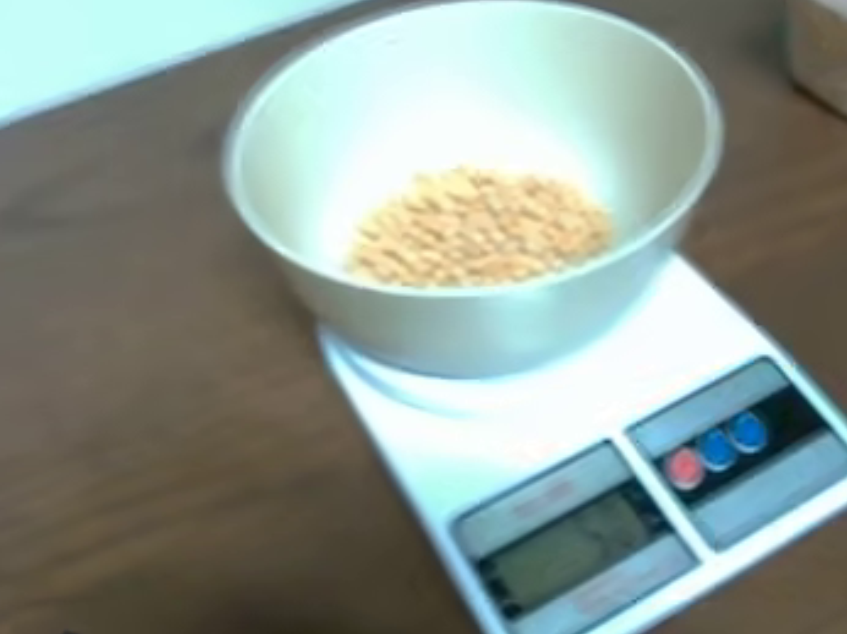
In the depth comparison of the display located at 581,544 and the bowl located at 510,84, the closer one is the display.
The range from the camera to the scale located at 613,473 is 27.9cm.
In reality, the display located at 581,544 is 2.0cm wide.
The actual length of the display located at 581,544 is close to 5.3cm.
